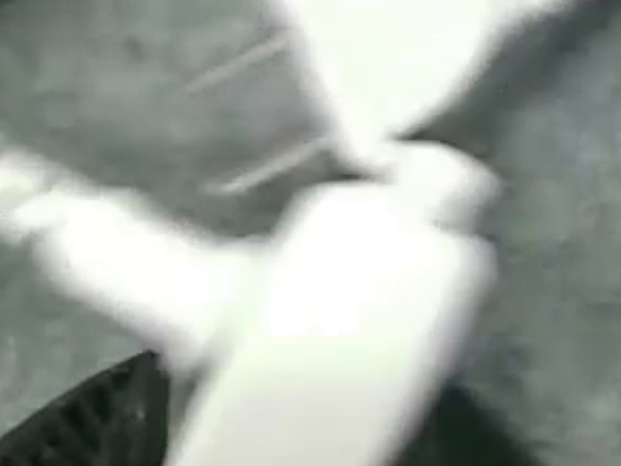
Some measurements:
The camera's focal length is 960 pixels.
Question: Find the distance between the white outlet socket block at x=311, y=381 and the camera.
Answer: 4 in

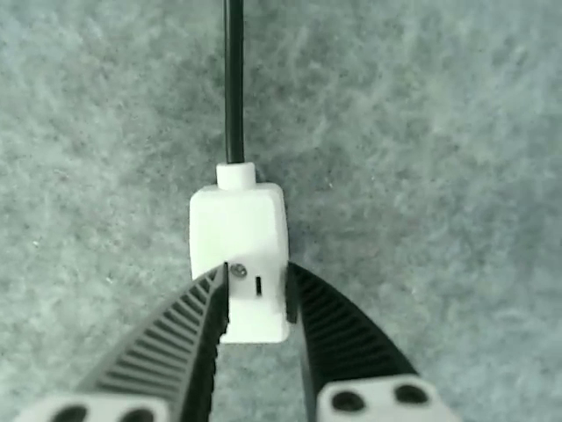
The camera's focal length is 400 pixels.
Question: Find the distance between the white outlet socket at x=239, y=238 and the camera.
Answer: 4 in

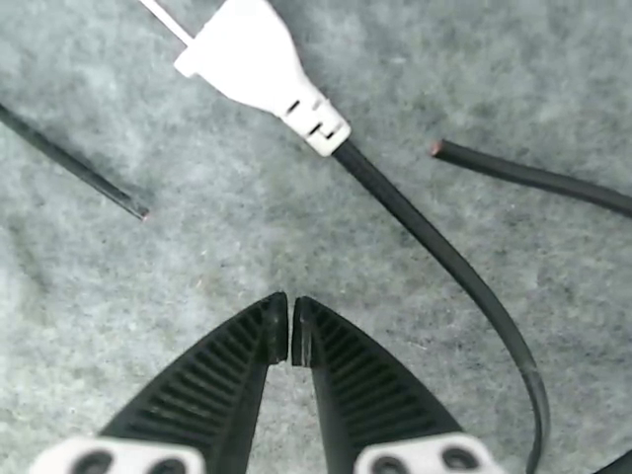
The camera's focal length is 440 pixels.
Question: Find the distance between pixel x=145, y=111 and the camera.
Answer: 4 in

